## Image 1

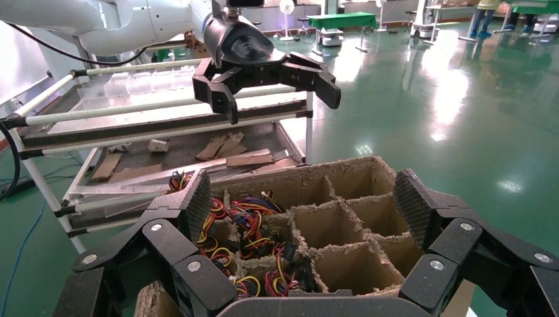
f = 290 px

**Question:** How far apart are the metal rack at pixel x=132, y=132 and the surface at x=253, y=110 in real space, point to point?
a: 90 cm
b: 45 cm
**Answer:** b

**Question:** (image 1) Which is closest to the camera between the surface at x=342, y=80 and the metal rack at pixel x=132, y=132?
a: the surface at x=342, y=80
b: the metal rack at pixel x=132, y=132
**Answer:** b

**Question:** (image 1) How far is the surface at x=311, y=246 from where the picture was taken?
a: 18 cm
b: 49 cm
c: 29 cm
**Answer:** b

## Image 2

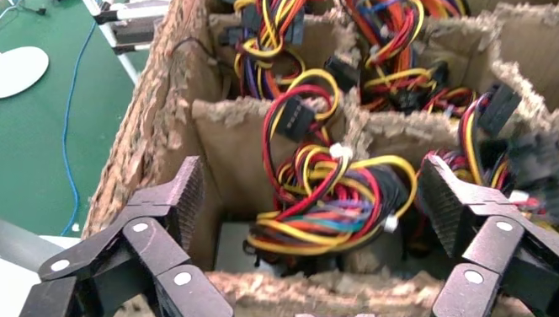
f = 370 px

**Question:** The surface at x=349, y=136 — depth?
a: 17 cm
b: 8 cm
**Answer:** a

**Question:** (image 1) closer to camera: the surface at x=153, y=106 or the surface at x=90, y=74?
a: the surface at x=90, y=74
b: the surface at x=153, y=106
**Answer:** b

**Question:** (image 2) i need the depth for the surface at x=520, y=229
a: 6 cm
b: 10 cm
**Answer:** b

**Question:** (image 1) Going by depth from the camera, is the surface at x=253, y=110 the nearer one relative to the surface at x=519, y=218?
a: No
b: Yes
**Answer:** b

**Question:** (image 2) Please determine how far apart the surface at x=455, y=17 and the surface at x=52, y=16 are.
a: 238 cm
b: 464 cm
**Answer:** a

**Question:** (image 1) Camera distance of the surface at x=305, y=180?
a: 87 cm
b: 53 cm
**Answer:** b

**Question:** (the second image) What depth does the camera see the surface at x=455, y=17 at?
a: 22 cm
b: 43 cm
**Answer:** a

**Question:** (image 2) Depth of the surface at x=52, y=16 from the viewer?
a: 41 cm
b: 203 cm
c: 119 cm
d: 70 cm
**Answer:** b

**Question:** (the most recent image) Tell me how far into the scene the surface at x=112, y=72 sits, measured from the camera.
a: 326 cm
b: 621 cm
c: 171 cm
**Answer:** c

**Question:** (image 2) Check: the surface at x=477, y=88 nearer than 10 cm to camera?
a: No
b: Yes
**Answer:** a

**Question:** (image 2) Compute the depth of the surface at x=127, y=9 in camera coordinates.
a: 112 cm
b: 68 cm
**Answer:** a

